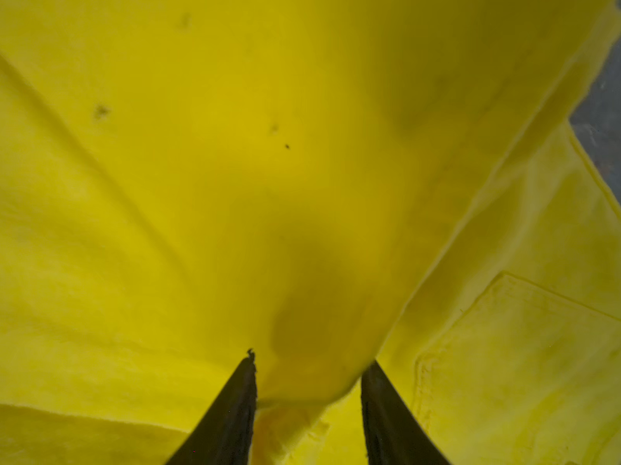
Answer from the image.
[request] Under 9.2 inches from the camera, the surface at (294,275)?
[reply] Yes.
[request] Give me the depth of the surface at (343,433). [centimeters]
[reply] 14.4 centimeters.
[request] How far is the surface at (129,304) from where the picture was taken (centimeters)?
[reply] 9.6 centimeters.
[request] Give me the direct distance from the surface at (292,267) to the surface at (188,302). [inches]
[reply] 1.7 inches.
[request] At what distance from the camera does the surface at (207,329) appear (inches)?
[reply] 4.3 inches.
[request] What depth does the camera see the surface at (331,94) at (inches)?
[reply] 3.7 inches.
